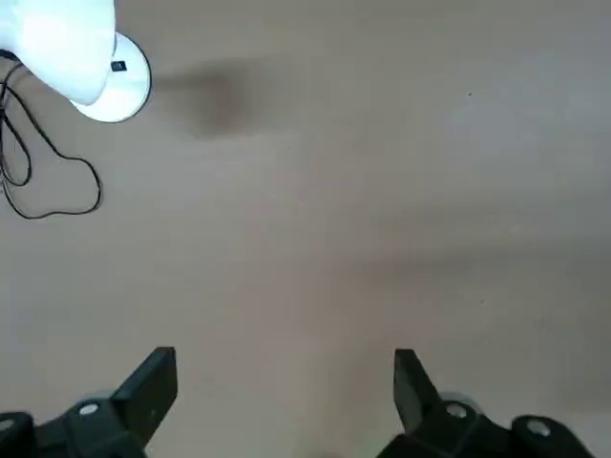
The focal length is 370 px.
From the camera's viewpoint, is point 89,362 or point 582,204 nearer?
point 582,204

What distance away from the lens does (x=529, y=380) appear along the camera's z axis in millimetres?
648

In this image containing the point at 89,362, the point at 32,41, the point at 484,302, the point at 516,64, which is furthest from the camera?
the point at 89,362

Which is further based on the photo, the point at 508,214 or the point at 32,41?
the point at 508,214

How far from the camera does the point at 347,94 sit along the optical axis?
58.7cm

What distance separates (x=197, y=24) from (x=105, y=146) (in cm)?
24.8

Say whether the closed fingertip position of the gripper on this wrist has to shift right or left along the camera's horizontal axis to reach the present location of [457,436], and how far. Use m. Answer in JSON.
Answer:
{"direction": "right", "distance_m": 0.044}

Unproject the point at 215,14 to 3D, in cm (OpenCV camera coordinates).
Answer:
(-14.4, -34.4, 57.6)

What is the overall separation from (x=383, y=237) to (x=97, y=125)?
0.509m

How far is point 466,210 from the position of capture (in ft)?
1.993

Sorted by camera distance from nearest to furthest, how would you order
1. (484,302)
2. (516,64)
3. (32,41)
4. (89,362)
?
(32,41) → (516,64) → (484,302) → (89,362)

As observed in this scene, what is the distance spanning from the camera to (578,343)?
0.635 metres

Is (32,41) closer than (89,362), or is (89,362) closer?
(32,41)

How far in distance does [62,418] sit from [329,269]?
1.789 feet

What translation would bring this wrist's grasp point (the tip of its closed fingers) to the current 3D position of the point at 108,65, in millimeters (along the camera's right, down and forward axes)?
(-170, -203, 174)

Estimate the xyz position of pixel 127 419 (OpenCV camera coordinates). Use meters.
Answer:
(-0.052, 0.054, 0.106)

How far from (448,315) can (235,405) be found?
1.363 ft

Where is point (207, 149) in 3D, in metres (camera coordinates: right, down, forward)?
(-0.163, -0.140, 0.608)

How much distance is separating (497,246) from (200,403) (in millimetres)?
593

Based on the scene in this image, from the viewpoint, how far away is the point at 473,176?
23.57 inches

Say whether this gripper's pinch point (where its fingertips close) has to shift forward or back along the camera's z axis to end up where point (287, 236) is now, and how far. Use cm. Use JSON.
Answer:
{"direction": "forward", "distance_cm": 46.9}

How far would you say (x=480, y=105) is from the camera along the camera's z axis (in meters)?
0.582

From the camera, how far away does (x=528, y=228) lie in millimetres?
607

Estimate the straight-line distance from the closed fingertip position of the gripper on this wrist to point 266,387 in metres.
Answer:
0.564

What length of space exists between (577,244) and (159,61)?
0.744m

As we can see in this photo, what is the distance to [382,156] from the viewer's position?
0.600 m

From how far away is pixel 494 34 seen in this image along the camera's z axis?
566 millimetres
